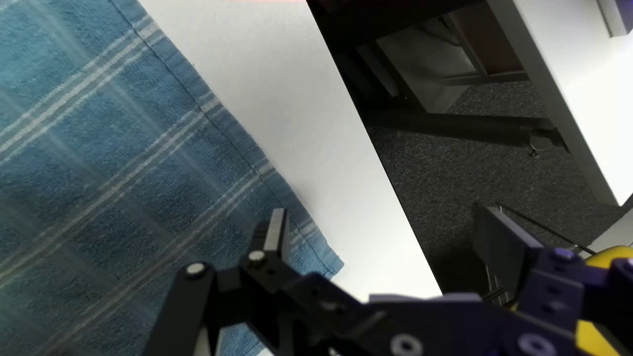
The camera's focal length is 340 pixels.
Estimate the real-world distance between the spot at (352, 127) and the dark carpet at pixel (445, 168). (in centimetres)
104.2 cm

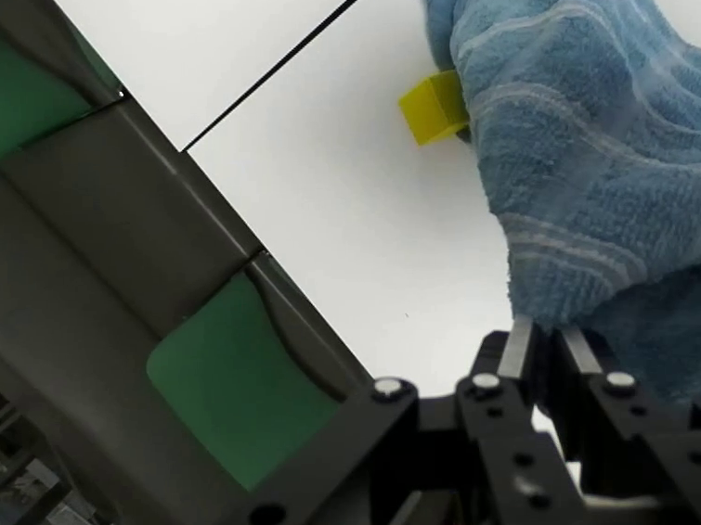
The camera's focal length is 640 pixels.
Estimate the real-world distance between the spot at (162, 159) and the spot at (409, 16). (in centimetres)
85.0 cm

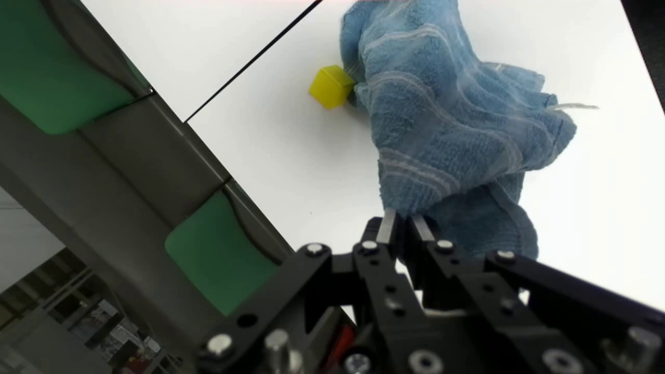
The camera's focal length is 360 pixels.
Estimate the real-world distance between the spot at (25, 301) and the spot at (150, 223). (in centimetres)
341.1 cm

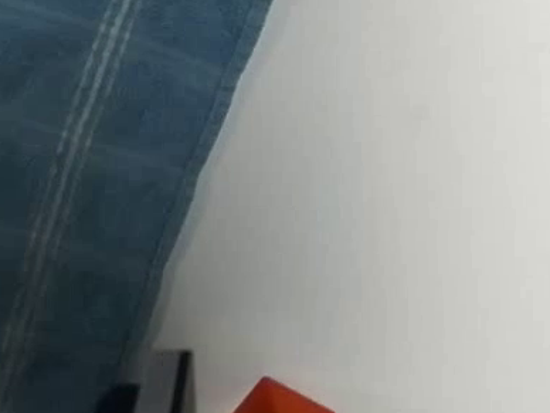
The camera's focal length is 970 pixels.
Estimate the real-world distance between the spot at (194, 78) and the spot at (397, 21). (in centimetres)
9.3 cm

